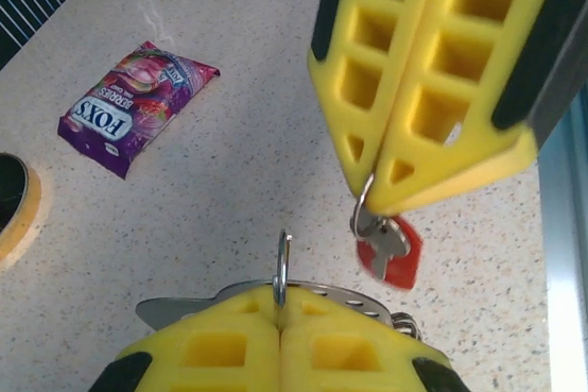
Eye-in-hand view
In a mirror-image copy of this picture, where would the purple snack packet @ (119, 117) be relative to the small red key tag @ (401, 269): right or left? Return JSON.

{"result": "right"}

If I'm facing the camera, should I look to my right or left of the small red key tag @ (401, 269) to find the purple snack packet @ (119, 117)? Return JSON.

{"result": "right"}

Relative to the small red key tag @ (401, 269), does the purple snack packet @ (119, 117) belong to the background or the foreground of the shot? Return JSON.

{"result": "the background"}

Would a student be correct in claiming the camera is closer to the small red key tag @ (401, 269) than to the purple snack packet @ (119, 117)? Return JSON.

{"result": "yes"}

